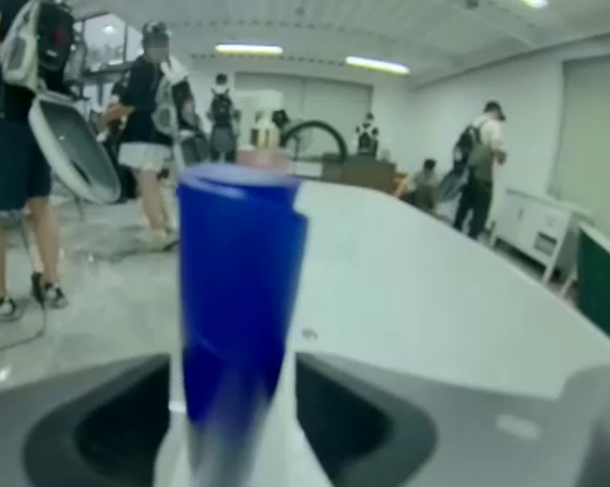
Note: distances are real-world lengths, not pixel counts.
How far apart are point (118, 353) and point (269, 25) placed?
4713 millimetres

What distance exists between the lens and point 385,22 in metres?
3.03

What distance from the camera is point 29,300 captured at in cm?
71.2

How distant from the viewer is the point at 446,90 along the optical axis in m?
4.50

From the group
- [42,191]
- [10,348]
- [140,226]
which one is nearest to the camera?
[10,348]

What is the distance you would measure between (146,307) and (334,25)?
4579 mm

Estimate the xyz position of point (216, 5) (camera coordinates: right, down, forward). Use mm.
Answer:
(-999, -3366, 2520)

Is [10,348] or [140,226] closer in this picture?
[10,348]

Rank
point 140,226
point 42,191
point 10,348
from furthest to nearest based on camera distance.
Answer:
point 140,226 → point 42,191 → point 10,348

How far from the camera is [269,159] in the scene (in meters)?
0.31

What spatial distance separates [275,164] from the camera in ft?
1.04

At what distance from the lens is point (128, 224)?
5.657 feet

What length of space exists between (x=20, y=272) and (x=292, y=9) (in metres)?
4.30

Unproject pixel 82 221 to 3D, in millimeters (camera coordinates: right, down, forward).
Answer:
(-1882, -182, 1581)

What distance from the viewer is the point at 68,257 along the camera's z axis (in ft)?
3.60

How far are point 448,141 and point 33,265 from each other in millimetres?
6070

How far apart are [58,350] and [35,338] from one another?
0.14 metres

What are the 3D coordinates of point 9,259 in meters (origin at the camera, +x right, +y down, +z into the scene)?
(-1.811, 0.132, 0.867)

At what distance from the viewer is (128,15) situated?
2084 mm

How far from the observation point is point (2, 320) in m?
0.55

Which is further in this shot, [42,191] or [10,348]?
[42,191]

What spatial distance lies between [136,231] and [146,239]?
0.19m
